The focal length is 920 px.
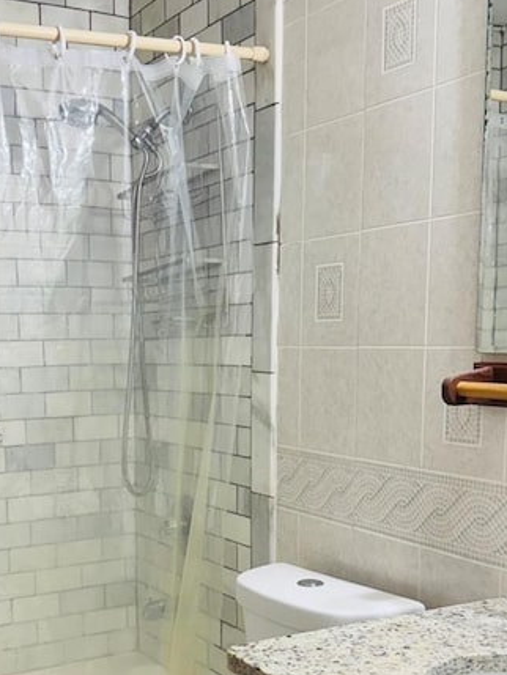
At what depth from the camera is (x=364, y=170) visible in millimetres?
2025

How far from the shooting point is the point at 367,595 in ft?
6.02

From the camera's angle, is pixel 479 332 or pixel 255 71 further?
pixel 255 71

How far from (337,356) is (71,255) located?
2.38ft

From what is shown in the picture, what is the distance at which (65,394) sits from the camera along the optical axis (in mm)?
2329

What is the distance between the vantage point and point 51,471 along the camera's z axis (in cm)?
235

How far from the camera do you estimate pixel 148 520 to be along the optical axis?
242cm

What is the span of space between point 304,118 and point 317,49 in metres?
0.15

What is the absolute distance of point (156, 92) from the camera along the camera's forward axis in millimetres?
2330

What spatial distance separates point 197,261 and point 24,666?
1167 mm

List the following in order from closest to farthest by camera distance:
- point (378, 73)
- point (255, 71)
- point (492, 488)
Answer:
1. point (492, 488)
2. point (378, 73)
3. point (255, 71)

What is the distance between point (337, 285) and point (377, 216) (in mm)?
187

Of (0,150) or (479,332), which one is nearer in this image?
(479,332)

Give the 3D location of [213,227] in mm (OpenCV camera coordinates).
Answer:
(-104, -271, 2367)

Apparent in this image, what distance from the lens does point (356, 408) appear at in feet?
6.67

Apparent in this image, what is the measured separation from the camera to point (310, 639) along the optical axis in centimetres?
138

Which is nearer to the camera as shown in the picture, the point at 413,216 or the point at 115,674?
the point at 413,216

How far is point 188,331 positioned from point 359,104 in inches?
27.1

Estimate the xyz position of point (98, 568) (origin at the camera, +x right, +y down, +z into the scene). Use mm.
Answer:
(-415, 619, 2396)

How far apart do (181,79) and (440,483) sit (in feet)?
3.85

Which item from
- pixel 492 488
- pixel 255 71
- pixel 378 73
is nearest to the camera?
pixel 492 488

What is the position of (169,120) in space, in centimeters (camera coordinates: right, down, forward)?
(-21, -52, 233)

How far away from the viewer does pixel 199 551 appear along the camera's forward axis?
7.71 ft
